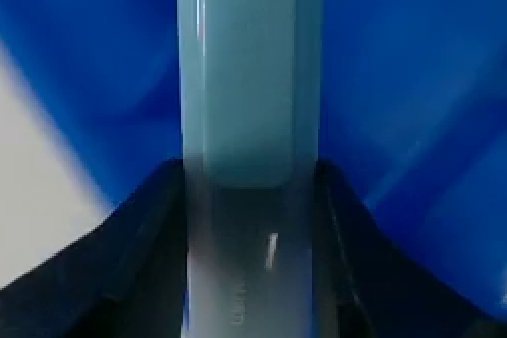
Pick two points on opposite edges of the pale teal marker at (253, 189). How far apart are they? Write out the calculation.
Physical size ~ 2.1 cm
Edges: (188, 189), (310, 189)
Apparent size = 310 - 188 = 122 px
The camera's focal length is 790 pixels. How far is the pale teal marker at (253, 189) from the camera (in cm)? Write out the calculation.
Depth = focal length * physical size / apparent size = 790 * 2.1 / 122 = 13.6 cm
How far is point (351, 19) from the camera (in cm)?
26.9
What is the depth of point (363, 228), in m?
0.11
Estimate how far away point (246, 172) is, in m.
0.13
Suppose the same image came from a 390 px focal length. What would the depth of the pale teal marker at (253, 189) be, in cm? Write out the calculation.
Depth = focal length * physical size / apparent size = 390 * 2.1 / 122 = 6.7 cm
